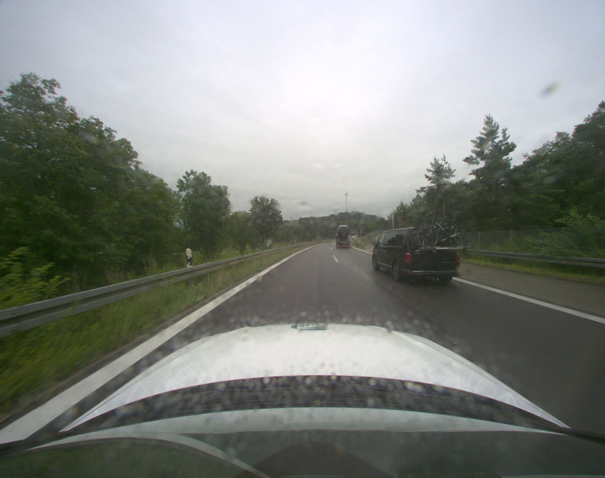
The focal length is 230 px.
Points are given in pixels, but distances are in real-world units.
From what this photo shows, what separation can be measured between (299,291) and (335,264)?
7.16 m

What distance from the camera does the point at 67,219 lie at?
7073 mm

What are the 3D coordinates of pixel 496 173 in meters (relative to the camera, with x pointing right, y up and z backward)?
(15.52, 5.19, -18.54)

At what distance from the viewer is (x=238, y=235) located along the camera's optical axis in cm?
6572

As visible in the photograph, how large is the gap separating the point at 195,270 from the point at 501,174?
2296 centimetres

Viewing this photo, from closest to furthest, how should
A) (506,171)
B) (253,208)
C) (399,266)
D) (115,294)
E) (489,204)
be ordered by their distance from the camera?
(115,294)
(399,266)
(506,171)
(489,204)
(253,208)

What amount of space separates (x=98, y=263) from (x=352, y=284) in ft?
29.5

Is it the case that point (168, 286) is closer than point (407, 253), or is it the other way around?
point (168, 286)

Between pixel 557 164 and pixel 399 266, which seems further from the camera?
pixel 557 164

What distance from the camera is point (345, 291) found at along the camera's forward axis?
658 centimetres

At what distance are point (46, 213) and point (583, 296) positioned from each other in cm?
1506

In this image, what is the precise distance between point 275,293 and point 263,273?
3.77m

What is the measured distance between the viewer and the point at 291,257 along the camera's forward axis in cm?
1849

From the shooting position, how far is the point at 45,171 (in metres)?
7.97

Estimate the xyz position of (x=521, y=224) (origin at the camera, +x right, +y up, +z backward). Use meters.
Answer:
(18.16, 1.09, -19.13)

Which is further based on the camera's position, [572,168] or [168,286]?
[572,168]

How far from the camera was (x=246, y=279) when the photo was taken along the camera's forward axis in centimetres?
850

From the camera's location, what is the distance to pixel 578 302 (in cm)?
527

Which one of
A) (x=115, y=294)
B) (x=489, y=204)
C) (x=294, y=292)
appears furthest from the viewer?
(x=489, y=204)

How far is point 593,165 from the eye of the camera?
35.2 ft

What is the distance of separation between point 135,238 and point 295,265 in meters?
7.90

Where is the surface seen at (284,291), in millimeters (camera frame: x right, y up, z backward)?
(-637, -1532, -6507)

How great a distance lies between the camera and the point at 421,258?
650 centimetres
